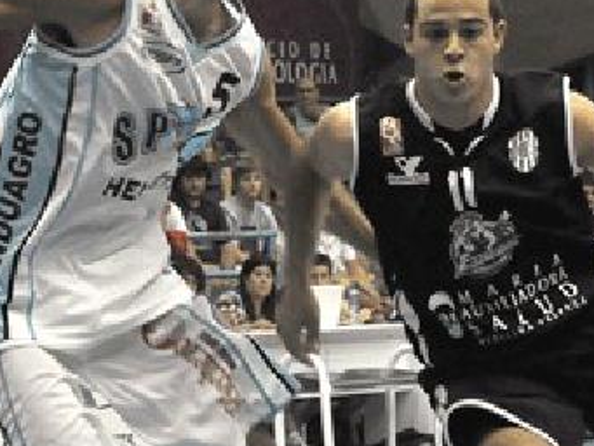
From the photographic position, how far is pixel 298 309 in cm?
618

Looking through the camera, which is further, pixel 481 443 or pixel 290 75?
pixel 290 75

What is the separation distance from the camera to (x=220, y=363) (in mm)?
5796

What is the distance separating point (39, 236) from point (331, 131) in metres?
0.78

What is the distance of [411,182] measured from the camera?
5.78 metres

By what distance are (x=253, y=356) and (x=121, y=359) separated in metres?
0.32

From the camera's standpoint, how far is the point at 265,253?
18.6 metres

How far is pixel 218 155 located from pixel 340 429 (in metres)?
3.02

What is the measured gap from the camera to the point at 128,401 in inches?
227

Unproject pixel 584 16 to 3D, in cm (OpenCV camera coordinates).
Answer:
(278, -200, 2339)

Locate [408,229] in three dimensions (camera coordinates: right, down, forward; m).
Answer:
(0.27, 0.01, 5.77)

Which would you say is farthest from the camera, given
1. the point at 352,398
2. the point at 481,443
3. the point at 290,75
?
the point at 290,75

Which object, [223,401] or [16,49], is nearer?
[223,401]

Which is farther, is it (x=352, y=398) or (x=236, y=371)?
(x=352, y=398)

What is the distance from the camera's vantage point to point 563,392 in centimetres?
564

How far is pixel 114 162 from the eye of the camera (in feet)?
18.6

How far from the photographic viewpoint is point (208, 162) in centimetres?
1939

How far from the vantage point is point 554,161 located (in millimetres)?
5758

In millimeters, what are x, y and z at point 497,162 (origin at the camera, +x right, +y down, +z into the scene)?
(476, -143, 5743)

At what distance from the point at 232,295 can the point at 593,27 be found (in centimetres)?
783

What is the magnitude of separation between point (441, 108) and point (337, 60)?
17.1m

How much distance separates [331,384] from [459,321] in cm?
1123

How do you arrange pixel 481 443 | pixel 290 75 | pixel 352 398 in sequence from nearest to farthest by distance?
pixel 481 443
pixel 352 398
pixel 290 75
